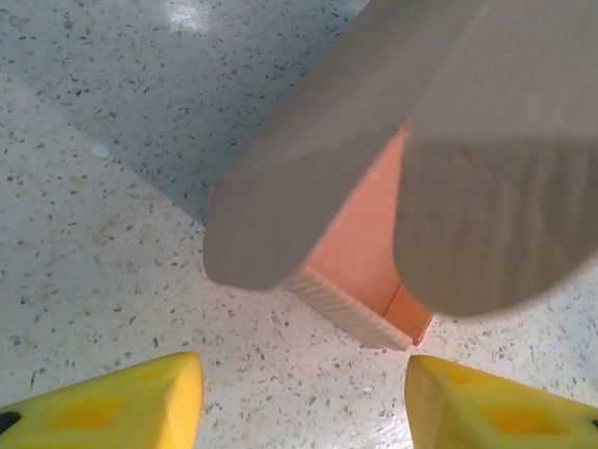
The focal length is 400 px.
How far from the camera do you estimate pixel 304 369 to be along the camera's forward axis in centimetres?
19.2

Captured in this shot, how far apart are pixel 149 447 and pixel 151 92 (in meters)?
0.185

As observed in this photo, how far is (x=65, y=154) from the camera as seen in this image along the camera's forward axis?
0.613ft

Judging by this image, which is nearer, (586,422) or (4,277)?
(586,422)

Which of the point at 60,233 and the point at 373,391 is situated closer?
the point at 60,233

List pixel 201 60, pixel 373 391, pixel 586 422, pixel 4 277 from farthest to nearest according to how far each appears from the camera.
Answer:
pixel 201 60
pixel 373 391
pixel 4 277
pixel 586 422

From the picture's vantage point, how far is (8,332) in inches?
6.37

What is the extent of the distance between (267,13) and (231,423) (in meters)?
0.226

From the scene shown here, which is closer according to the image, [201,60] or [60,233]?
[60,233]

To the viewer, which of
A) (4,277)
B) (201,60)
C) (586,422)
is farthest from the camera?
(201,60)

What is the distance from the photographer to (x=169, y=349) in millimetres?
177

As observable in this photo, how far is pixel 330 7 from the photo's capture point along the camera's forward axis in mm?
258

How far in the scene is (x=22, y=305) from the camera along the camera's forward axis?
166 millimetres

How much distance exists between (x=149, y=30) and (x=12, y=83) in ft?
0.238

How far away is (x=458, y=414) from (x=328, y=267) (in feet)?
0.467

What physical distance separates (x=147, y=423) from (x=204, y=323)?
0.123 metres

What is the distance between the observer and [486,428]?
6.0 cm

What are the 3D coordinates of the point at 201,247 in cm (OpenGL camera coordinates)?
(-4.7, -1.1, -19.3)

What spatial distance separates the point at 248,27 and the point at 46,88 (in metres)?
0.113

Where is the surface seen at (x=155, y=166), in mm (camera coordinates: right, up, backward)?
(-71, 29, -198)

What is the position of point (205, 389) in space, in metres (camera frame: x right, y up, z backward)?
(-0.042, -0.074, -0.177)

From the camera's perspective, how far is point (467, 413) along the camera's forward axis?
0.209ft

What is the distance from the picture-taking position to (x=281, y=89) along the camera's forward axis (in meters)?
0.230
